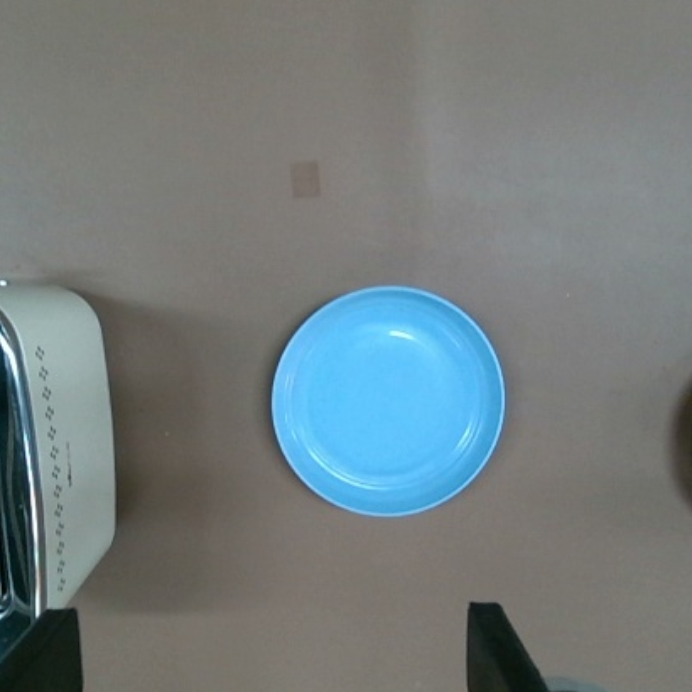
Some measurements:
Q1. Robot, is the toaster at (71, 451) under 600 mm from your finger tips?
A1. yep

